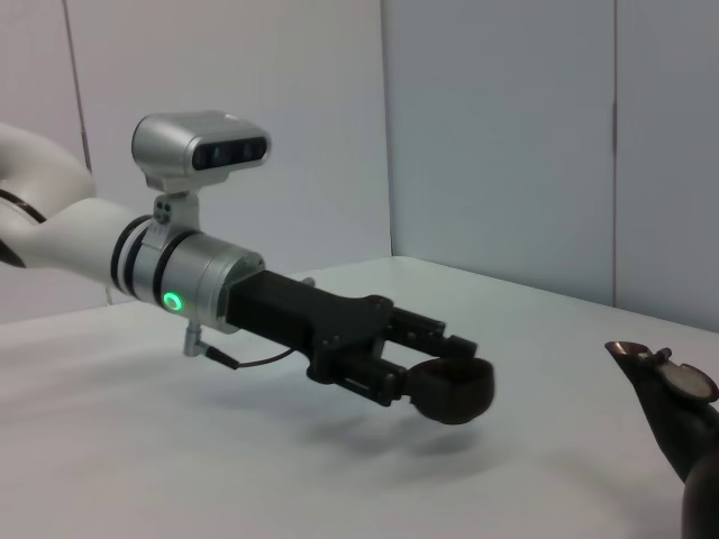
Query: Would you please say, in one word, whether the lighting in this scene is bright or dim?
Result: Bright
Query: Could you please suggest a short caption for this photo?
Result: Robot arm over a white table
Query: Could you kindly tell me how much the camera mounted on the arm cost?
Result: Sorry, the photo can't tell us.
Query: What's the z-distance of the spot at (652, 127) from the camera? Use a full sentence.
Result: In camera coordinates, the spot at (652, 127) has a depth of 62.1 centimeters.
Query: Less than 150 centimeters from the camera: is that where the spot at (208, 72) is? (Y/N)
Result: Y
Query: camera to the cup at (456, 393) distance pls
Use a full sentence.
Result: Along the camera's viewing axis, the cup at (456, 393) is 36.3 centimeters out.
